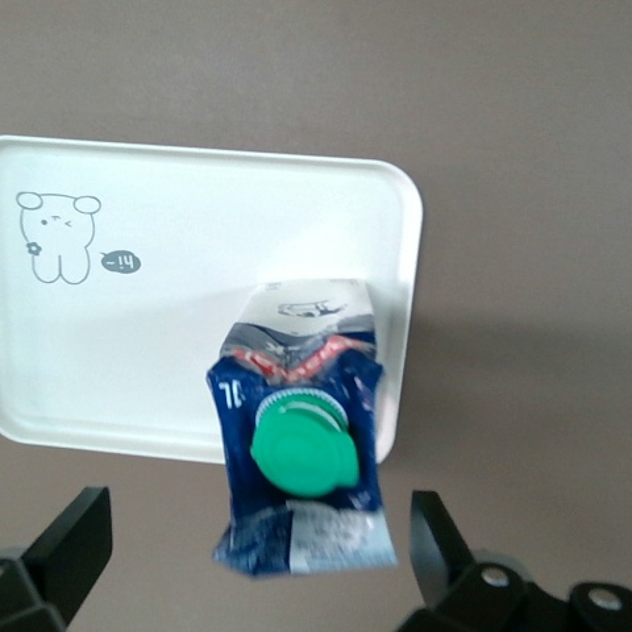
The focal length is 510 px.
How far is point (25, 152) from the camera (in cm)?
34.7
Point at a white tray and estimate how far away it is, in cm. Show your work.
Position in the image: (95, 356)
Edge pixels: (175, 458), (195, 149)
Span in pixels = √((195 − 175)² + (458 − 149)²) = 310 px
Actual span ≈ 22.4 cm
Distance = focal length × actual span ÷ span in pixels = 510 × 22.4 ÷ 310 = 36.9 cm
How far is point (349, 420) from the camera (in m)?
0.189
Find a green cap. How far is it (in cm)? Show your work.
Position in the image: (303, 450)
Edge pixels: (285, 390), (316, 496)
Span in pixels = √((316 − 285)² + (496 − 390)²) = 110 px
Actual span ≈ 3.8 cm
Distance = focal length × actual span ÷ span in pixels = 510 × 3.8 ÷ 110 = 17.6 cm
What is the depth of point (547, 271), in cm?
34.4
